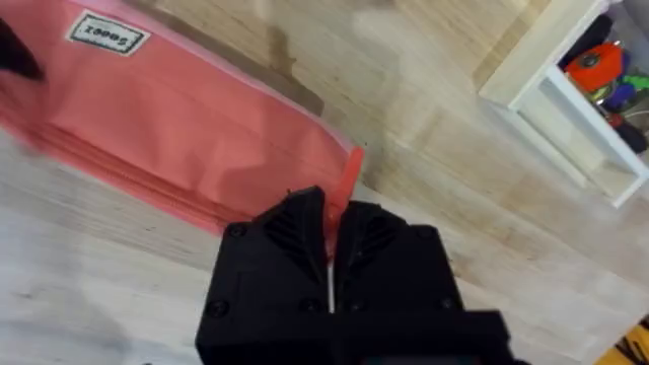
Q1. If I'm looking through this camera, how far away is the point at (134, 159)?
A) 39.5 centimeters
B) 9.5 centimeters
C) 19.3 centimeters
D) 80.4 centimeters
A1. C

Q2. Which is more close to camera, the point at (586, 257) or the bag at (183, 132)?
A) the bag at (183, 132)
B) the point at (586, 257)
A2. A

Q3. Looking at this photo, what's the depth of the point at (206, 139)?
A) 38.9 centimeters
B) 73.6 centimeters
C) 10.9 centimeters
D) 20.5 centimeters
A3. D

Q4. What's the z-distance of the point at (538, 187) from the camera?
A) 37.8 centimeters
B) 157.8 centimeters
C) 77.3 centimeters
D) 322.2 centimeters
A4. A

